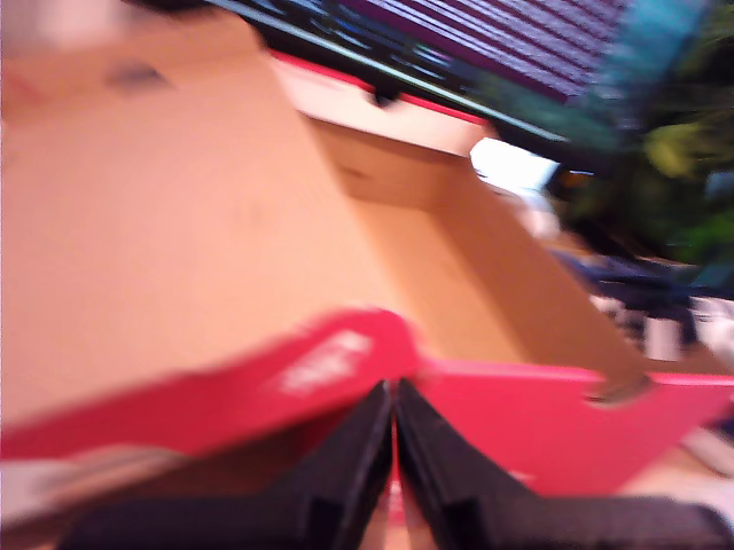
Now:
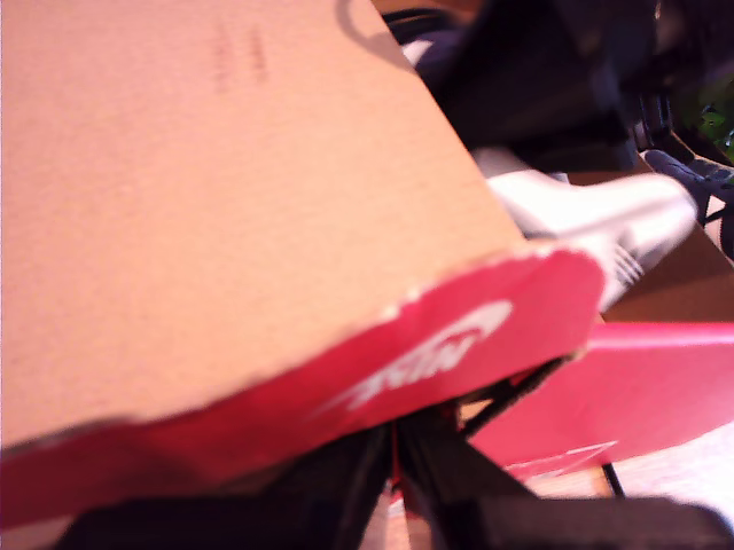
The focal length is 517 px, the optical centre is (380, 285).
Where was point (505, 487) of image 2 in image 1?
on the gripper
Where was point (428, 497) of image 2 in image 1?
on the gripper
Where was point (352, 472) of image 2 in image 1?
on the gripper
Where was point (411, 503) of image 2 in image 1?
on the gripper
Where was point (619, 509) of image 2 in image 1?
on the gripper
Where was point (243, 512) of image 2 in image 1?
on the gripper
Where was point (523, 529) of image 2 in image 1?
on the gripper
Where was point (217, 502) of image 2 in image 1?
on the gripper
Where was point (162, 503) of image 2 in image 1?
on the gripper
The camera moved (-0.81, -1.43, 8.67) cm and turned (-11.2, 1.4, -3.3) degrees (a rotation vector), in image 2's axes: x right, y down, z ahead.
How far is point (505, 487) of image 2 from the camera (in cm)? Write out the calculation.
In image 1: it moves with the camera, so can't triangulate
Depth ≈ 8.1 cm
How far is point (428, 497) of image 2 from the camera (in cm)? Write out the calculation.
In image 1: it moves with the camera, so can't triangulate
Depth ≈ 8.4 cm
